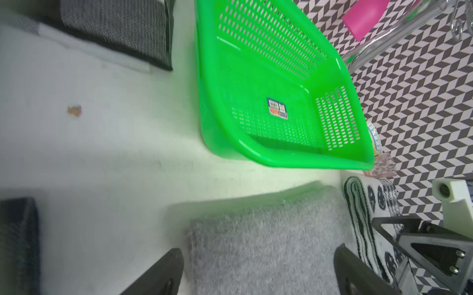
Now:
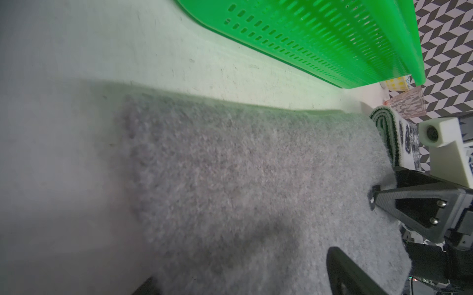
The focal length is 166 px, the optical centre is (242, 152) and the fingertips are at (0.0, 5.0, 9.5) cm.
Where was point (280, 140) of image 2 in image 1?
[265, 228]
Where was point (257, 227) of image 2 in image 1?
[246, 284]
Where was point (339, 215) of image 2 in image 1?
[308, 273]
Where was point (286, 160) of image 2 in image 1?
[268, 240]
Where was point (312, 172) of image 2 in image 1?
[286, 244]
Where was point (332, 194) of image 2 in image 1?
[302, 258]
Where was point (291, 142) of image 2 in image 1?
[271, 228]
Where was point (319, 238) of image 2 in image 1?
[291, 291]
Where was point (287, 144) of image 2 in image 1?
[269, 230]
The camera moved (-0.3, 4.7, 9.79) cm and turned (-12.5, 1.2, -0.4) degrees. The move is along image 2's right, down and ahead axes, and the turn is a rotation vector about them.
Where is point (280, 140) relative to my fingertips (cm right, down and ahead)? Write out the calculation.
Same point in image 1: (265, 228)
Lens distortion: small, but non-square pixels can throw off triangulation
Depth: about 11.5 cm
Right of the camera = (x - centre x) * depth / focal length = (280 - 242) * 11.5 / 166 = 2.6 cm
Down from the camera = (y - centre y) * depth / focal length = (140 - 152) * 11.5 / 166 = -0.8 cm
From the fingertips = (right, down, depth) - fingertips = (2.6, -0.8, 11.5) - (0.0, 5.0, 9.5) = (2.6, -5.8, 2.0) cm
Would the fingertips close on that exact spot? no
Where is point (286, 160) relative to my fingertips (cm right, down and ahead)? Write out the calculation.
Same point in image 1: (268, 240)
Lens distortion: small, but non-square pixels can throw off triangulation
Depth: about 11.7 cm
Right of the camera = (x - centre x) * depth / focal length = (286 - 242) * 11.7 / 166 = 3.1 cm
Down from the camera = (y - centre y) * depth / focal length = (160 - 152) * 11.7 / 166 = 0.6 cm
From the fingertips = (right, down, depth) - fingertips = (3.1, 0.6, 11.7) - (0.0, 5.0, 9.5) = (3.1, -4.4, 2.2) cm
Would the fingertips close on that exact spot? no
